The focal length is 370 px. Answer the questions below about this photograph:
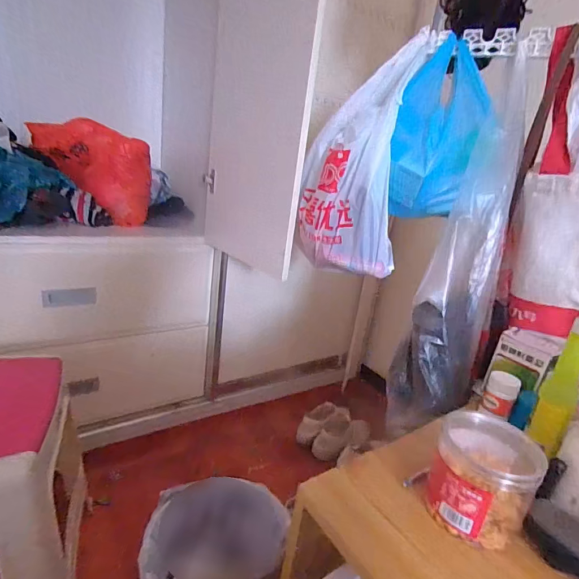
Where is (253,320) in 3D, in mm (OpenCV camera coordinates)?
(-116, 98, 1192)

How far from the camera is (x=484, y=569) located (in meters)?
0.36

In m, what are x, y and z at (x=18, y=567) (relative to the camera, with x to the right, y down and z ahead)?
(-0.390, 0.400, 0.537)

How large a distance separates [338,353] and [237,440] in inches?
20.04

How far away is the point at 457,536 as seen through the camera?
386 mm

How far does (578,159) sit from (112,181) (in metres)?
1.03

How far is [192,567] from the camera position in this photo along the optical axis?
703 millimetres

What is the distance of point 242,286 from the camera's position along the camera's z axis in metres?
1.09

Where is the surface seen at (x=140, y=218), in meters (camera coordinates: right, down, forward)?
(-0.424, -0.202, 1.064)

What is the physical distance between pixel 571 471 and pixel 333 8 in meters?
1.14

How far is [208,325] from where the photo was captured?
114.6cm

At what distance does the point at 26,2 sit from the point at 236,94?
30.89 inches

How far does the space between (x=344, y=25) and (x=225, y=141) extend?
47.5 centimetres

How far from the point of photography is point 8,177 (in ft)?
2.66

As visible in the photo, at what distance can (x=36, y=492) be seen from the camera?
533 mm

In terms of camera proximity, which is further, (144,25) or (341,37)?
(144,25)

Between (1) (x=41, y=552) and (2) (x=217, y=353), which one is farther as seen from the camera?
(2) (x=217, y=353)

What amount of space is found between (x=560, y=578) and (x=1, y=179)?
109.9cm

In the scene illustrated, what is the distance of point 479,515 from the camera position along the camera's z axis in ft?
1.21

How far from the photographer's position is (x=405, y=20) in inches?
44.57

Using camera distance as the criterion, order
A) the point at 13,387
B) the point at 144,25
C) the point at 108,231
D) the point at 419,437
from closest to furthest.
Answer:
the point at 419,437 → the point at 13,387 → the point at 108,231 → the point at 144,25

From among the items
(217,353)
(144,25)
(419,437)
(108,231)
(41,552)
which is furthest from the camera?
(144,25)

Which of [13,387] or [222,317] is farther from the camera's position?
[222,317]
